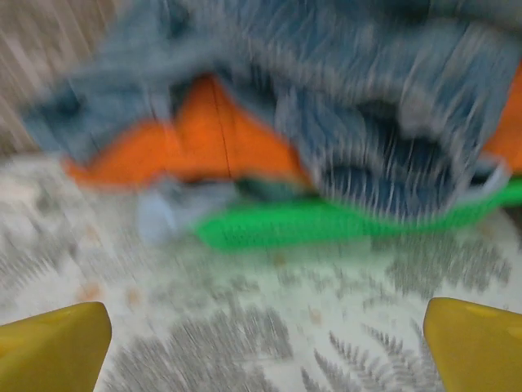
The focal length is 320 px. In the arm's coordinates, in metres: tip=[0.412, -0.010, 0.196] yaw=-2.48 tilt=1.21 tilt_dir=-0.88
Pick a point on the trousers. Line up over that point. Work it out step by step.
Trousers: at (368, 99)
Where the gripper would land: below the image
Error right in the image ≈ 0.066 m
Error up in the image ≈ 0.145 m
Image right, in the arm's axes = (cos(yaw), sin(yaw)) = (cos(-2.48), sin(-2.48)) = (-0.789, -0.614)
Image up, in the arm's axes = (-sin(yaw), cos(yaw)) = (0.614, -0.789)
Move = error right * image right + error up * image up = 0.066 * (-0.789, -0.614) + 0.145 * (0.614, -0.789) = (0.037, -0.155) m
Target = tip + move = (0.412, -0.010) + (0.037, -0.155) = (0.449, -0.165) m
Length of the move = sqrt(0.037^2 + (-0.155)^2) = 0.159 m
Lined up before moving (within 0.02 m)? 0.159 >= 0.02, so no
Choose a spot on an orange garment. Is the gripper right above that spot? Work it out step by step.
Orange garment: at (195, 139)
Where the gripper would land: below the image
Error right in the image ≈ -0.053 m
Error up in the image ≈ 0.153 m
Image right, in the arm's axes = (cos(yaw), sin(yaw)) = (cos(-2.48), sin(-2.48)) = (-0.789, -0.614)
Image up, in the arm's axes = (-sin(yaw), cos(yaw)) = (0.614, -0.789)
Move = error right * image right + error up * image up = -0.053 * (-0.789, -0.614) + 0.153 * (0.614, -0.789) = (0.136, -0.088) m
Target = tip + move = (0.412, -0.010) + (0.136, -0.088) = (0.548, -0.098) m
Length of the move = sqrt(0.136^2 + (-0.088)^2) = 0.162 m
Lined up (within 0.02 m)? 0.162 >= 0.02, so no
